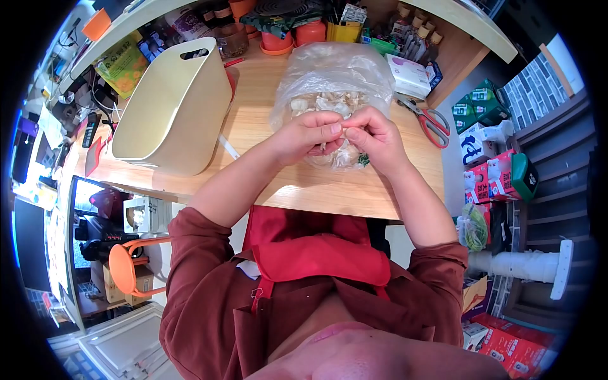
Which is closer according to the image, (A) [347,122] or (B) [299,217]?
(A) [347,122]

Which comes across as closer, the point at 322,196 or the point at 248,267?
the point at 248,267

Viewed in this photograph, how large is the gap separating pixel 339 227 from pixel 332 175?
312 mm

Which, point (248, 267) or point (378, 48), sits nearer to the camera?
point (248, 267)

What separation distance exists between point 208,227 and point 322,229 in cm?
44.8

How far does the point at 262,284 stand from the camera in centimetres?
22.1

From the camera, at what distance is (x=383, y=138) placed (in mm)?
235

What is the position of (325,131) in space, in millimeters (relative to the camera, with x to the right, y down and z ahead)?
(25, -79, 238)

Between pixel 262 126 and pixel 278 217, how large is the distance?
0.292 meters

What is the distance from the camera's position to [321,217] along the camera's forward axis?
2.148 ft

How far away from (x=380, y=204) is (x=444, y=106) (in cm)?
160.3

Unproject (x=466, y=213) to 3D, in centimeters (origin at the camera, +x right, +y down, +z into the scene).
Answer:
(98.7, 12.1, 88.8)

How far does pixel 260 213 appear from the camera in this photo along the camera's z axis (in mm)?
579

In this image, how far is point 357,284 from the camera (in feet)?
0.725

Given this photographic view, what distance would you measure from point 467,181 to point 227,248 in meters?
1.540

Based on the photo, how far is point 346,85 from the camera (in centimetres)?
24.7

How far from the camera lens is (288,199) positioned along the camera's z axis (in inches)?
13.44

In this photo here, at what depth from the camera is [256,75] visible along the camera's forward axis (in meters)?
0.389

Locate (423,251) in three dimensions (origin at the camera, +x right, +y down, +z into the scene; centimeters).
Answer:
(21.0, 10.3, 29.0)

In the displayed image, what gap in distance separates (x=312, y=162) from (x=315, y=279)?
203mm

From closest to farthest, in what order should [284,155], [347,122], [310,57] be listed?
[347,122] < [284,155] < [310,57]

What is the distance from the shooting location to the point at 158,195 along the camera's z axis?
3.072 ft

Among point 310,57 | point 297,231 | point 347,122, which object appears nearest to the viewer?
point 347,122
